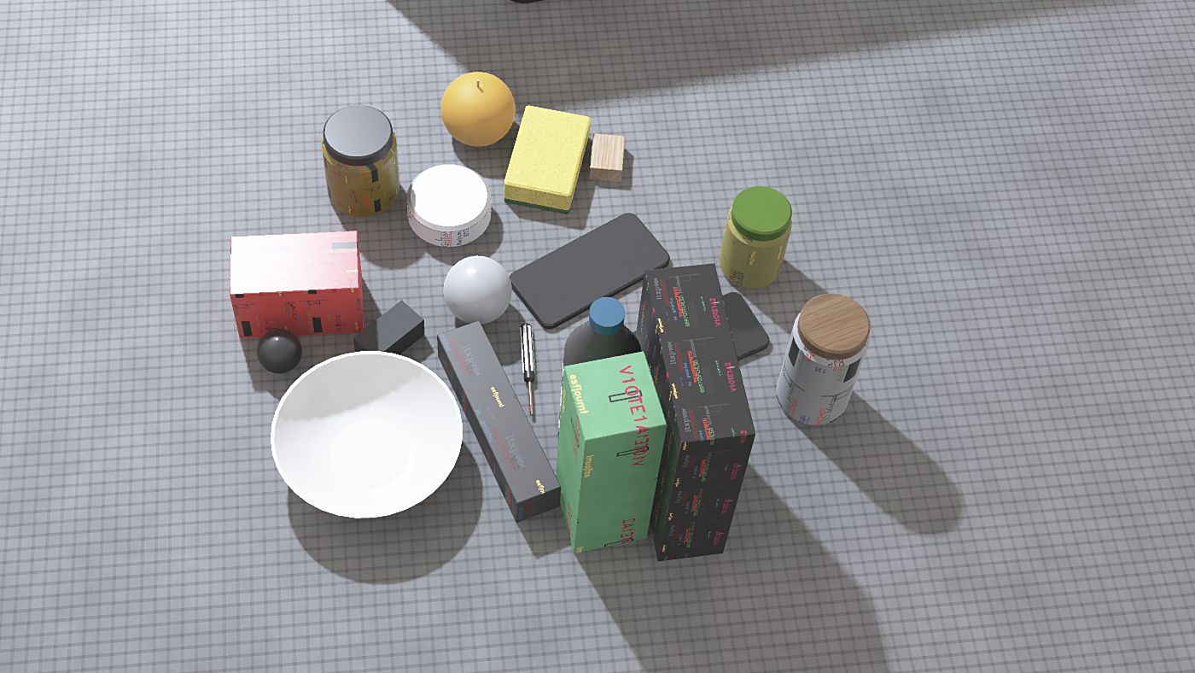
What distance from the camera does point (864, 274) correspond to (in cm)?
174.2

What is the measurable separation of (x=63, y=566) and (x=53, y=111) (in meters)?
0.528

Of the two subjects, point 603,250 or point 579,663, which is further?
point 603,250

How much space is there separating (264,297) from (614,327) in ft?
1.208

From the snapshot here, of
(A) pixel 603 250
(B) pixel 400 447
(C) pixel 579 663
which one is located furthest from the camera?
(A) pixel 603 250

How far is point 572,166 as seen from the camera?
1753 mm

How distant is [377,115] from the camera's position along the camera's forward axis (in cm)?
169.2

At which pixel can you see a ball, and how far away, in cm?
(279,351), 160.9 cm

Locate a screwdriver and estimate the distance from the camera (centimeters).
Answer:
(527,359), 165.3 centimeters

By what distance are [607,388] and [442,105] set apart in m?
0.491

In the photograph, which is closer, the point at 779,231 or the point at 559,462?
the point at 559,462

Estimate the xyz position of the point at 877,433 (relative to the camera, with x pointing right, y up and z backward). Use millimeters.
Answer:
(270, -93, -1643)

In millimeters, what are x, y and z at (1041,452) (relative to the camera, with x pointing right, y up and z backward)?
(427, -111, -1642)

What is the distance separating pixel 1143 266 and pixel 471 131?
0.708 meters

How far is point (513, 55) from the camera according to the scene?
1874 millimetres

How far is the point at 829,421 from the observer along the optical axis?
1637 millimetres

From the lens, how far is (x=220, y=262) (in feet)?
5.599

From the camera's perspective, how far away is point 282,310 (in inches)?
63.99

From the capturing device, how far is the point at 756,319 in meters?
1.696
